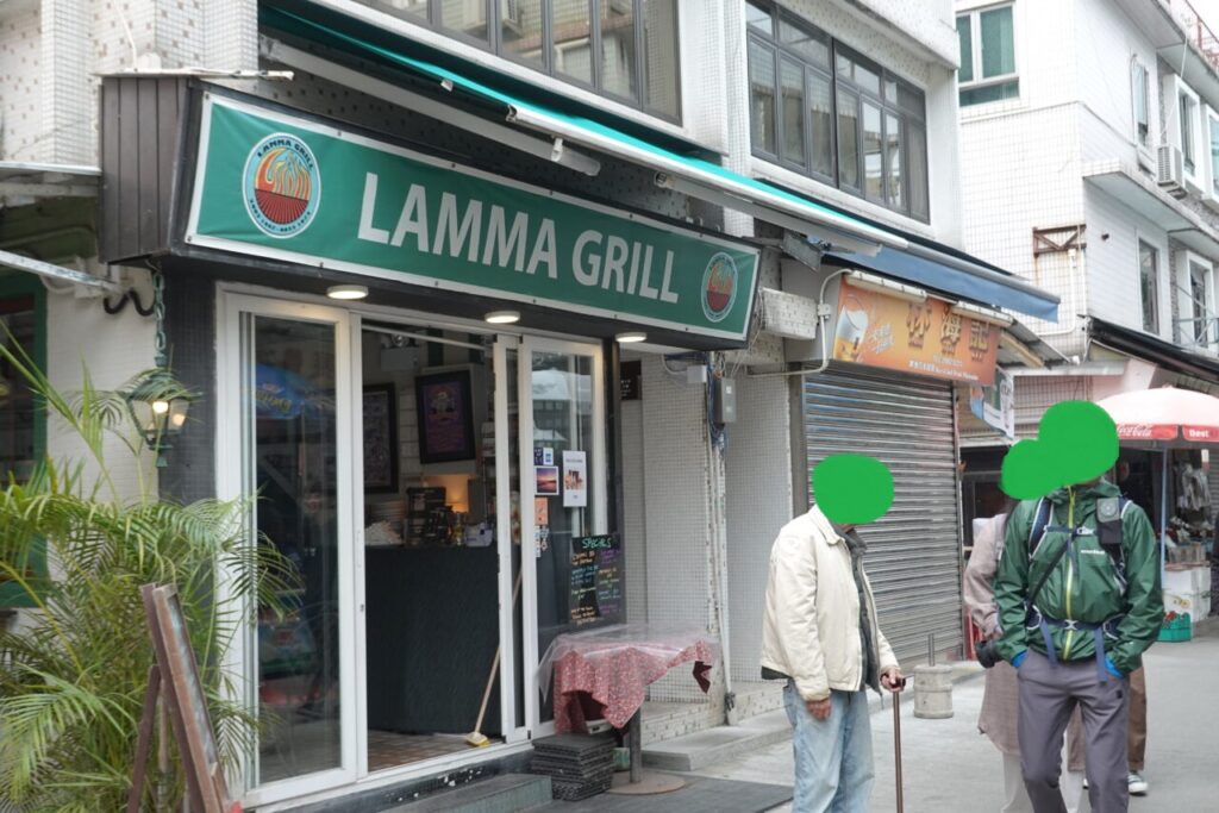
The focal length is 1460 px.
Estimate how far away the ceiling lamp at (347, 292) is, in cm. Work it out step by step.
Edges: (326, 292), (368, 292)
Real span ~ 18.3 cm
Apparent span = 368 - 326 = 42 px
Distance = focal length * real span / apparent span = 1460 * 18.3 / 42 = 636.1 cm
